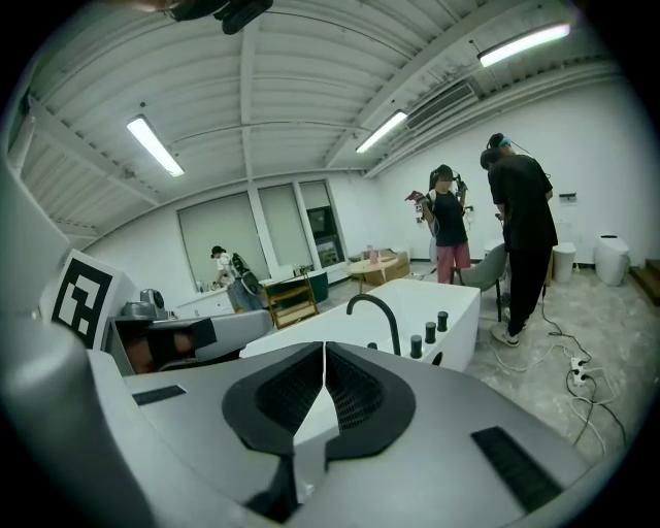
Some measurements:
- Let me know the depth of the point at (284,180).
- 301 centimetres.
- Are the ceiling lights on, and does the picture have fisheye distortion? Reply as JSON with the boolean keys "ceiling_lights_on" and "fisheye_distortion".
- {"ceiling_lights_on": true, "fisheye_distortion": true}
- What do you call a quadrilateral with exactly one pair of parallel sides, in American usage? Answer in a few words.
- A trapezoid
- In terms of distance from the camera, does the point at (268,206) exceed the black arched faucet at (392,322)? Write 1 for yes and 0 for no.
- 1
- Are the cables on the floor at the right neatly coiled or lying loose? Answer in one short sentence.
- The cables are lying loose in a tangle on the floor.
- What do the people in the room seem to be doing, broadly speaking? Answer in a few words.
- Working with wearable or handheld equipment
